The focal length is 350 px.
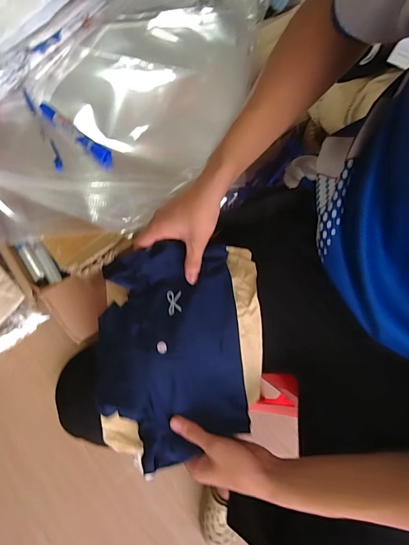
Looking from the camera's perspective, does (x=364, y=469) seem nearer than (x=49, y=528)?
Yes

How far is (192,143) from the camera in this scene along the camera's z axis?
50.9 centimetres

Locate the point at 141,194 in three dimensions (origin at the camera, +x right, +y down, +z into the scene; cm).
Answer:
(-9.4, -11.2, 48.1)

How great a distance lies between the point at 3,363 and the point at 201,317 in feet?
2.415

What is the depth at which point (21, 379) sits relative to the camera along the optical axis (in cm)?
90.9

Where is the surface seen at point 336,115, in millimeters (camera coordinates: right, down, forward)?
(228, -287, 677)

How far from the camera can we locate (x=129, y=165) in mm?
485

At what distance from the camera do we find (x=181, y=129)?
508 millimetres

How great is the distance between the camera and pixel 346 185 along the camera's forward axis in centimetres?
40.6

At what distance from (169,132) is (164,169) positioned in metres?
0.058

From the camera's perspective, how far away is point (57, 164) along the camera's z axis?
0.456m

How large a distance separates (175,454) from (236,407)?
0.095 m

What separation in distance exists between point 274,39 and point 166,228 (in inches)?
17.31

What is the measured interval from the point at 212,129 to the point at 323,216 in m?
0.216

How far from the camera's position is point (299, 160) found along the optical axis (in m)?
0.517

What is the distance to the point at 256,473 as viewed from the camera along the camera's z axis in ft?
1.364

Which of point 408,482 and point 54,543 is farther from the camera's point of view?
point 54,543

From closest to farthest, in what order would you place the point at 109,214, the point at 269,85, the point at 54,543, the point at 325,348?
1. the point at 269,85
2. the point at 109,214
3. the point at 325,348
4. the point at 54,543

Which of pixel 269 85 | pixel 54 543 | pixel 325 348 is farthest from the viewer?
pixel 54 543

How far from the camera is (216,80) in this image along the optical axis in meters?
0.505

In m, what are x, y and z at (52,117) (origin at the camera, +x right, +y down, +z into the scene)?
(-0.226, -0.229, 0.471)
